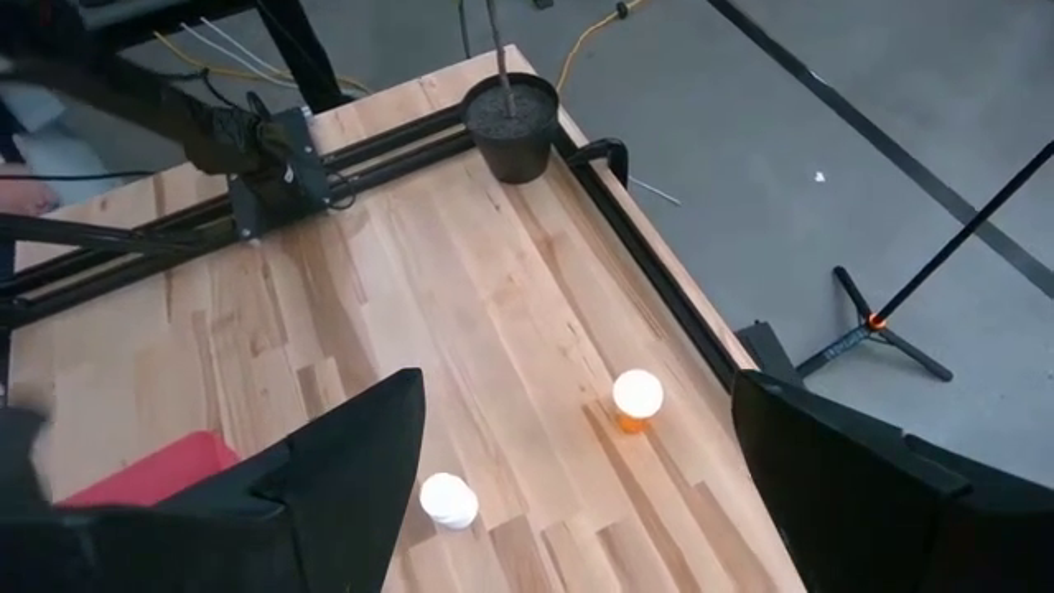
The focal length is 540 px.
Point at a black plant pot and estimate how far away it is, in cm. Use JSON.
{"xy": [514, 139], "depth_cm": 62.6}
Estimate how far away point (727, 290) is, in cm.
157.9
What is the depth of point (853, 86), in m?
1.97
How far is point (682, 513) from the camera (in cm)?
49.4
